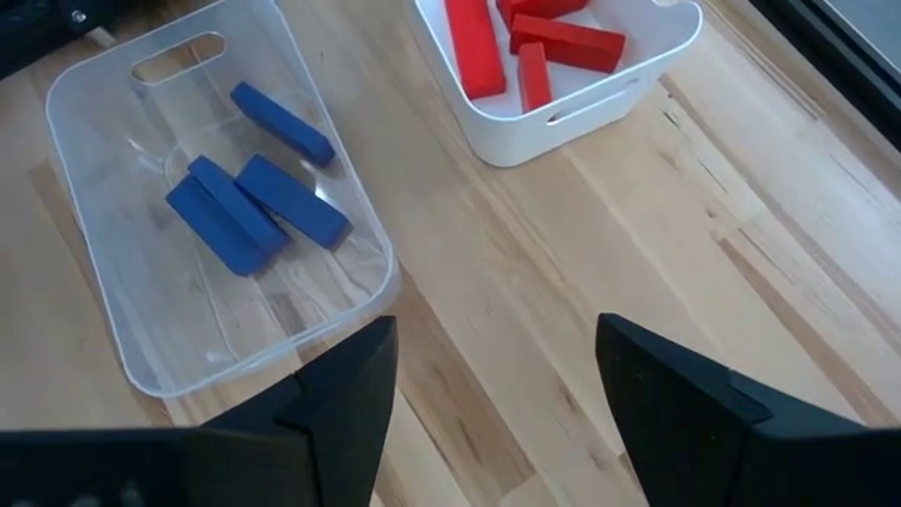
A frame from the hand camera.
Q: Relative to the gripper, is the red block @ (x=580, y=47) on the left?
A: No.
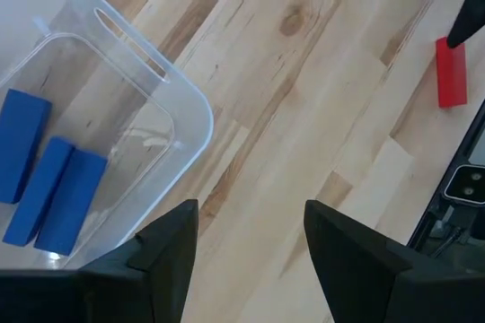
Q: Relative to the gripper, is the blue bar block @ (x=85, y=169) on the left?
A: Yes.
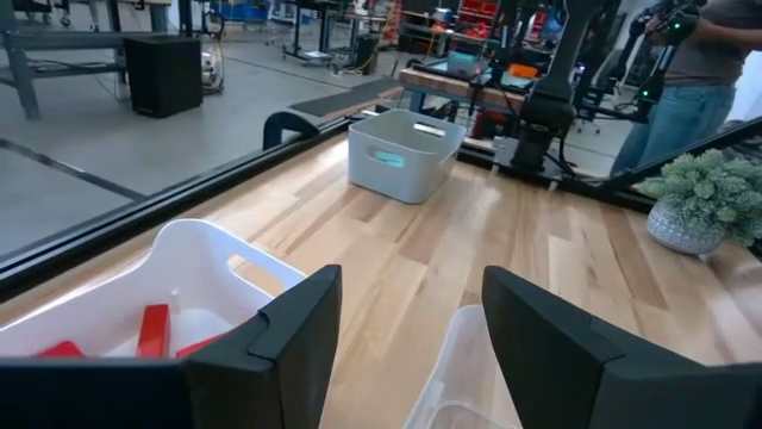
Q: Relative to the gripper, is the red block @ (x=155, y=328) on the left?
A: Yes.
